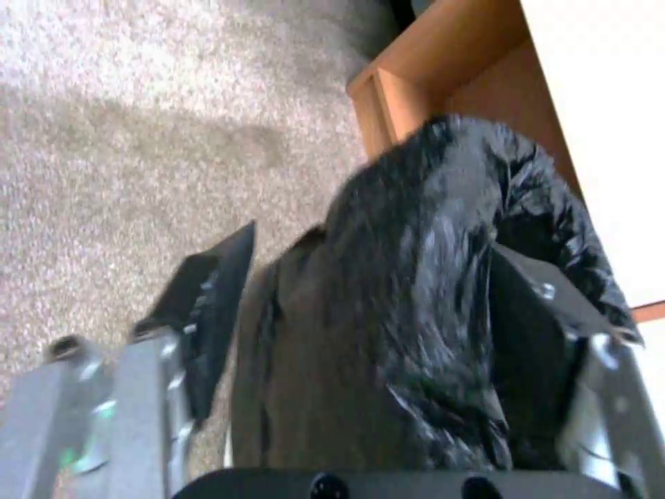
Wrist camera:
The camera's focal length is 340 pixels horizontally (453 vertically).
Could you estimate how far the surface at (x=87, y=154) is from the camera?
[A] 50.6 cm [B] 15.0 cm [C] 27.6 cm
[C]
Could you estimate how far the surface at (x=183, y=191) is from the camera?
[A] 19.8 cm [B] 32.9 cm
[B]
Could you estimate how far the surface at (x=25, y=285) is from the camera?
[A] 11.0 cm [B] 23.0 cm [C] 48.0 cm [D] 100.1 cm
[B]
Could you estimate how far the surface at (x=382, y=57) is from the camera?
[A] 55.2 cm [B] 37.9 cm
[A]
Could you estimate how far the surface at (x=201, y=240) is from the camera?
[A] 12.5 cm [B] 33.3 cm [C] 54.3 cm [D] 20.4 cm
[B]
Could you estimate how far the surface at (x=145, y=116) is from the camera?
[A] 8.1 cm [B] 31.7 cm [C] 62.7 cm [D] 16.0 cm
[B]
